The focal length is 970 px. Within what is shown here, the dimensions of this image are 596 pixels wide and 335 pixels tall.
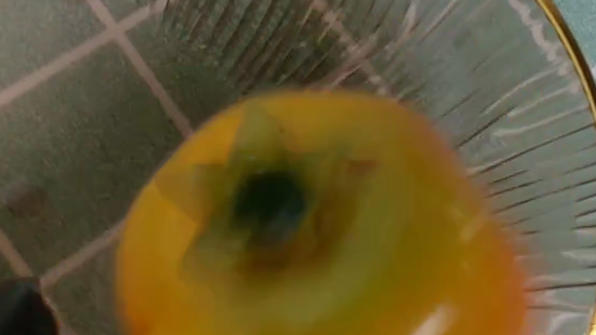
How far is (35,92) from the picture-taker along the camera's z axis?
0.23m

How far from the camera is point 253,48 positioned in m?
0.24

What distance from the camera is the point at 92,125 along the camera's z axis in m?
0.23

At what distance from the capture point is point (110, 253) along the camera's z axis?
0.736 feet

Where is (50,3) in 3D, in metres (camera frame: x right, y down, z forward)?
(-0.059, -0.039, 0.232)

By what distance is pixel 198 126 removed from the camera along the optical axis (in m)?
0.23

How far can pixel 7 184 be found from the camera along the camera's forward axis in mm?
220

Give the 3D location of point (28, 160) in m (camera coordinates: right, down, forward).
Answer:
(-0.060, -0.002, 0.222)

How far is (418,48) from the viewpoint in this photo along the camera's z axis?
0.836 ft

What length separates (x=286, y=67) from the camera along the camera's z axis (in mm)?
245

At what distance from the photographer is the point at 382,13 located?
0.25 m

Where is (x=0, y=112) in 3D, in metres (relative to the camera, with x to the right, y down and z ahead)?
(-0.067, -0.012, 0.223)
